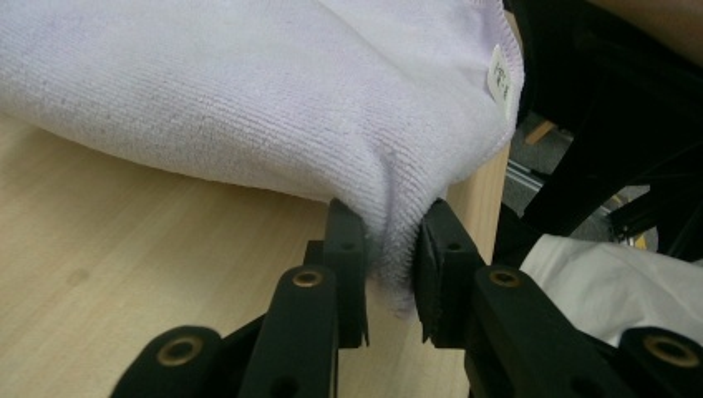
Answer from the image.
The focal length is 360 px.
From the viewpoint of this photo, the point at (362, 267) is 77 mm away.
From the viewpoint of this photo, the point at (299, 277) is 70 mm away.
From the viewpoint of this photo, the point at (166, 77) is 97 mm away.
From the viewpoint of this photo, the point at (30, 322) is 117 mm away.
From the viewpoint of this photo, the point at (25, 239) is 129 mm away.
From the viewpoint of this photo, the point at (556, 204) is 413 mm away.
